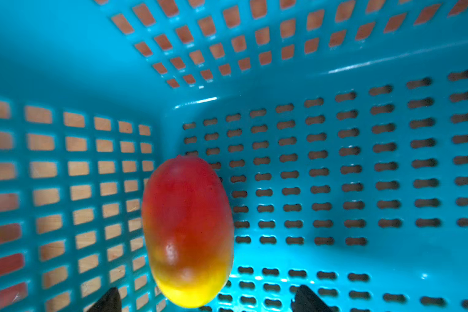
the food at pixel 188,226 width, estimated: 44 mm
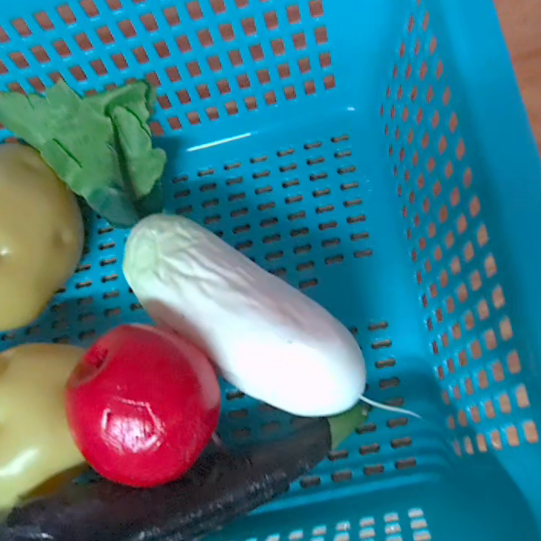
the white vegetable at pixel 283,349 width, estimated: 44 mm
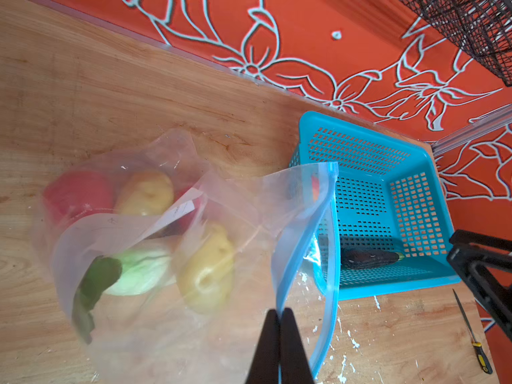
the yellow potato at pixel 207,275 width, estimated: 56 mm
